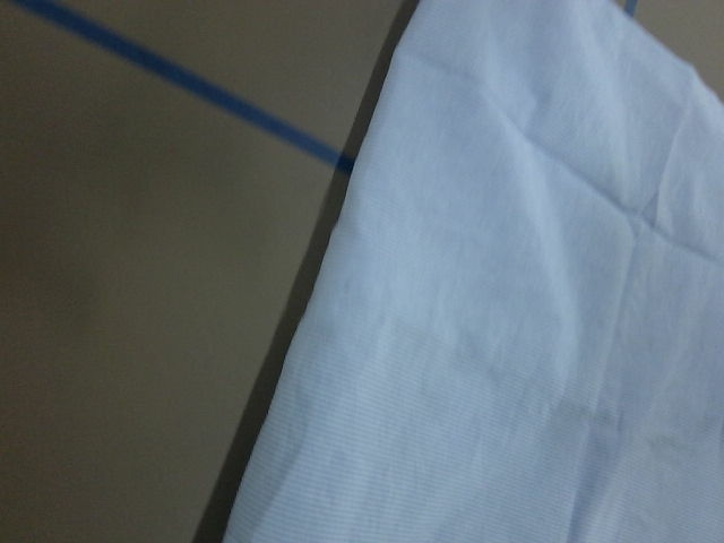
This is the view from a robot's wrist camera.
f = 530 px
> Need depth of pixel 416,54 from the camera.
Close to 0.261 metres.
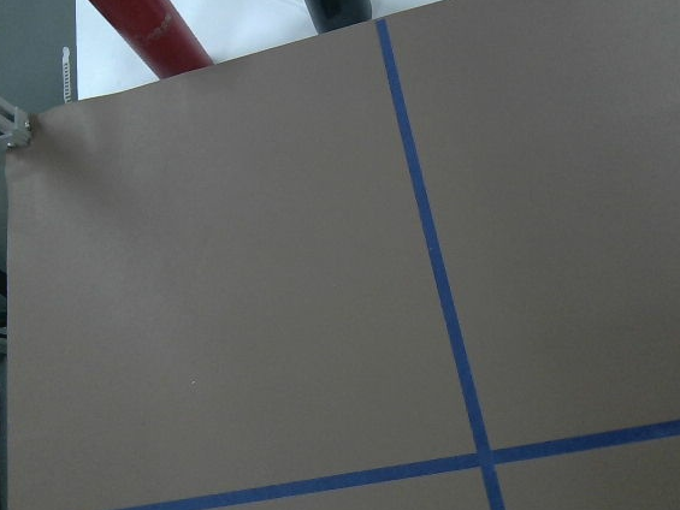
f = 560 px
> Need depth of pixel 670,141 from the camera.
Close to 0.395 metres.
